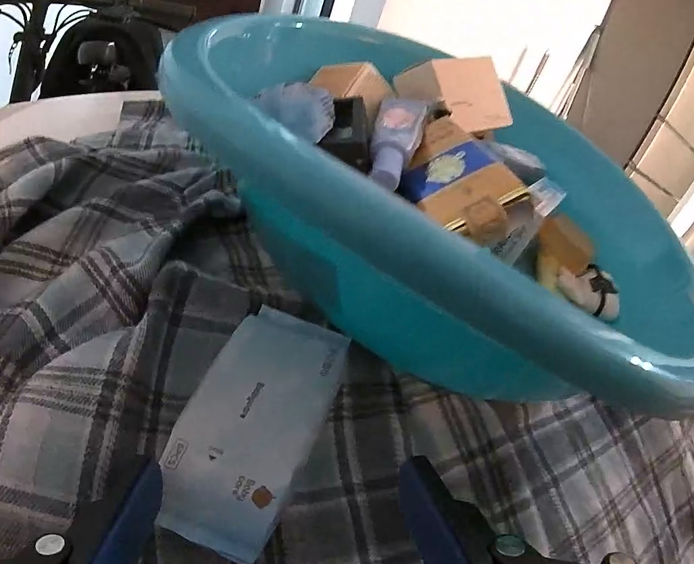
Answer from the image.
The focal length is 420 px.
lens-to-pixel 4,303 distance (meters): 0.126
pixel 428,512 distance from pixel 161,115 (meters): 0.326
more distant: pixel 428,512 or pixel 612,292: pixel 612,292
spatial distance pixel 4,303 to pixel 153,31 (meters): 1.014
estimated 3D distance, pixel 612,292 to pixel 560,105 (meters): 1.755
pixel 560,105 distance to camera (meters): 1.575
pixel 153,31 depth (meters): 0.830
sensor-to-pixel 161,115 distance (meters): 0.293
